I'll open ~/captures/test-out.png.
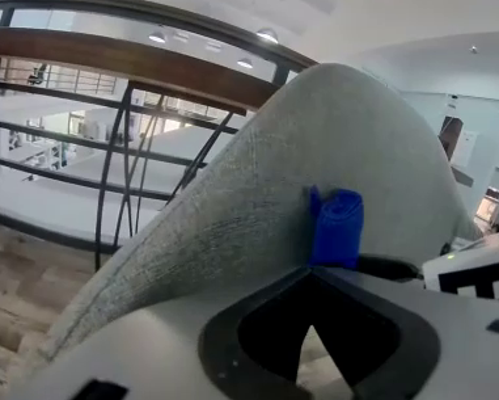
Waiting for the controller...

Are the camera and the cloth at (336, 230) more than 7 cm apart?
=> Yes
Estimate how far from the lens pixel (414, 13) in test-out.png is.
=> 119.3 cm
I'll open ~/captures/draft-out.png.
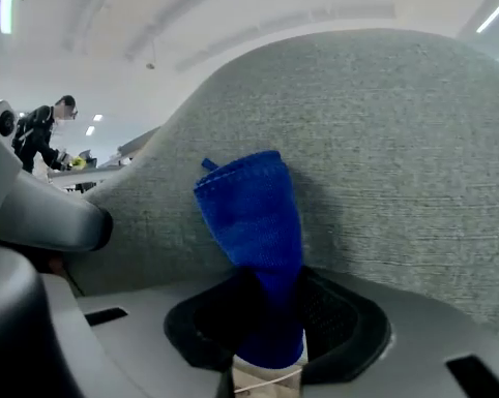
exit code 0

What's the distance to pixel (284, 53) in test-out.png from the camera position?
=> 69.4 cm
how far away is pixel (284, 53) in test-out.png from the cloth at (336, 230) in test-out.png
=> 83.8 cm
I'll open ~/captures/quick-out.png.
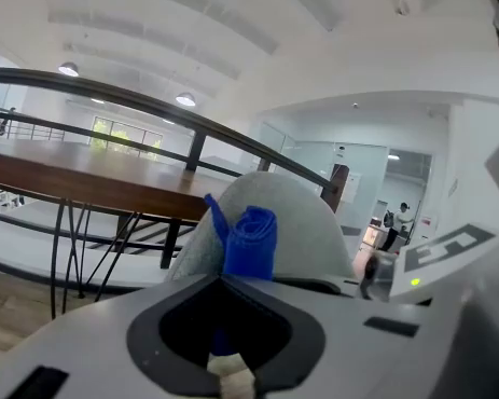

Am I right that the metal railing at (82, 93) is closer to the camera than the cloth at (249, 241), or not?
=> No
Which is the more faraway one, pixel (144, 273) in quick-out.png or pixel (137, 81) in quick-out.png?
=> Pixel (137, 81) in quick-out.png
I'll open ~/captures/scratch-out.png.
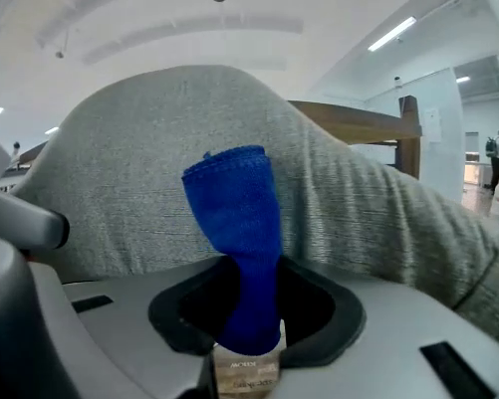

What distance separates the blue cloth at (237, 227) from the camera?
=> 9.0 cm
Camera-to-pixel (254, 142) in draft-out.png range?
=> 10.1 cm
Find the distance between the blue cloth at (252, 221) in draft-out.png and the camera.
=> 9.3 cm
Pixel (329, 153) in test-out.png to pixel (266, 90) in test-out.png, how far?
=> 8.6 cm
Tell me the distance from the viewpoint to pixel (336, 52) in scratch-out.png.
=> 143.9 cm
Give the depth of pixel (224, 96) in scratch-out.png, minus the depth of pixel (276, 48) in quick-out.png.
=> -276.1 cm
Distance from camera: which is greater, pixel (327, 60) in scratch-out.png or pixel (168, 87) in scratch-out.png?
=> Pixel (327, 60) in scratch-out.png
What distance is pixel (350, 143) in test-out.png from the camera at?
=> 16.5 cm
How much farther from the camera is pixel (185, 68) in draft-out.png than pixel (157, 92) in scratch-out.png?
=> 337.3 cm
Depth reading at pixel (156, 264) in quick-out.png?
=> 86.3 cm
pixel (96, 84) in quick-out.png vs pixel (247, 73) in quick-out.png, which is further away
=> Pixel (247, 73) in quick-out.png
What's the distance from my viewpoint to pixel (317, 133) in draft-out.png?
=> 8.5 cm
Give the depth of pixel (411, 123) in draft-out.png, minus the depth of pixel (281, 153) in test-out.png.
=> -8.0 cm
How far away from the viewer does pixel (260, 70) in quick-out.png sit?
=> 324.2 cm
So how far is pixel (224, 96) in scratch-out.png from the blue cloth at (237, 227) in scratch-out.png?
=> 11.3 cm
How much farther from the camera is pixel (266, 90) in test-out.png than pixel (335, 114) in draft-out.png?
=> 9.4 cm
